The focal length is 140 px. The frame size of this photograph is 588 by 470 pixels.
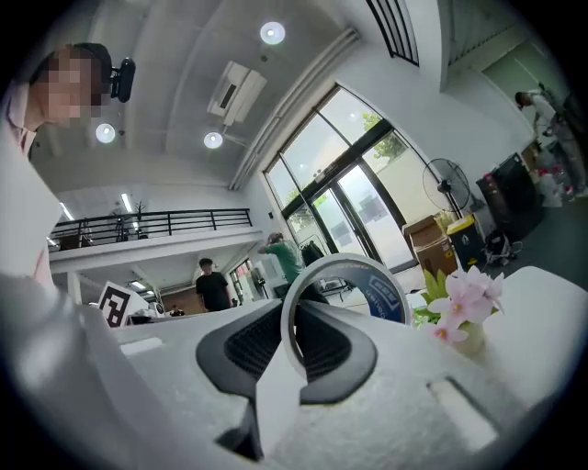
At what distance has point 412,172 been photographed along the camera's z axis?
1861 mm

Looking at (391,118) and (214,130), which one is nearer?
(391,118)

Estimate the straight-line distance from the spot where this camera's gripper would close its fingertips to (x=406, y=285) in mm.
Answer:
2403

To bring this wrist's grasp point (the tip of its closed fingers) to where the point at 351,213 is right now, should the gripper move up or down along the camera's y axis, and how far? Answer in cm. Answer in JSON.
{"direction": "up", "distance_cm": 45.0}

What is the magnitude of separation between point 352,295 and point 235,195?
15.631ft

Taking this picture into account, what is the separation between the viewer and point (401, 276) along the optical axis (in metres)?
2.01

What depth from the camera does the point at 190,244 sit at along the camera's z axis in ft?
9.97

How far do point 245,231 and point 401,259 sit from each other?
401.6 cm

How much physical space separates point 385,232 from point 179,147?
6.19 metres

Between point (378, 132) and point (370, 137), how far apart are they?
0.17 metres

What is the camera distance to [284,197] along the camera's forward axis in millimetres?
4061

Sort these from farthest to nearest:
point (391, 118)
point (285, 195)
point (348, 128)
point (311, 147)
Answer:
point (285, 195) → point (311, 147) → point (348, 128) → point (391, 118)

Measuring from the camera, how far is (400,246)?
2.19m

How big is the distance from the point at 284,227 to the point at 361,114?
333.4 cm

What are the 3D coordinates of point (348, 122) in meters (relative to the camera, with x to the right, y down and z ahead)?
(1.255, -2.406, 2.461)

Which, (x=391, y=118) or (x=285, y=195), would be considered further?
(x=285, y=195)

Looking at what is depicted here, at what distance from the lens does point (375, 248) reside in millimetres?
2510

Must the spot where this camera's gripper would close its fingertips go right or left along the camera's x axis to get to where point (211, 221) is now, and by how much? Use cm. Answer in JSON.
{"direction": "left", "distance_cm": 237.2}

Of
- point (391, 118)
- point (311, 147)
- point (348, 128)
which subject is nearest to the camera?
point (391, 118)

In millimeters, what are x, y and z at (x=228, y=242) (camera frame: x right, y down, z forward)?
(-1766, 296, 3711)

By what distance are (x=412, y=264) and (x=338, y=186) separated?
7.041ft

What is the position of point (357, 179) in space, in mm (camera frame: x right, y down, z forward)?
(1356, -1078, 2586)

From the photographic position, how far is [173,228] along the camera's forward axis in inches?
121.32

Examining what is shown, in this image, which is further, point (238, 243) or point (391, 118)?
point (238, 243)

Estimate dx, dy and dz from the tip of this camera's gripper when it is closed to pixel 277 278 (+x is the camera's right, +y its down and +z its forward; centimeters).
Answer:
(-40.3, 137.0, 403.3)

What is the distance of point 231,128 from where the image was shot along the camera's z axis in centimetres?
357.7

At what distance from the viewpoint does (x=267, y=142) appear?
12.276ft
